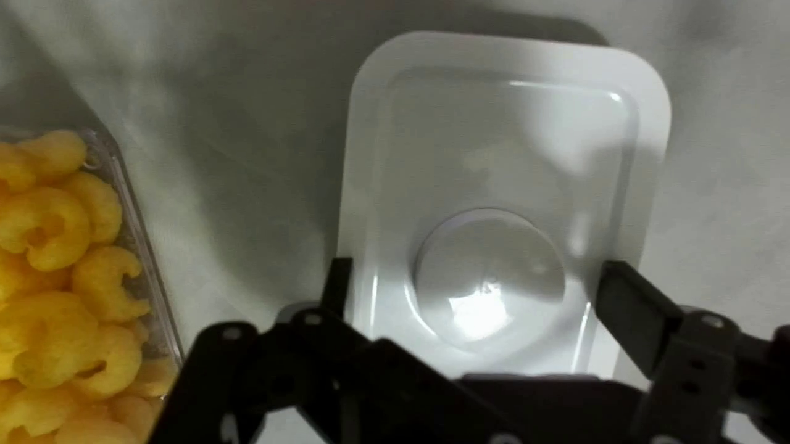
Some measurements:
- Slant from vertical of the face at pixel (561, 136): 87°
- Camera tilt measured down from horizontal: 75°
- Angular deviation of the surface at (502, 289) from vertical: 87°
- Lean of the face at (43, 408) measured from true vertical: 48°
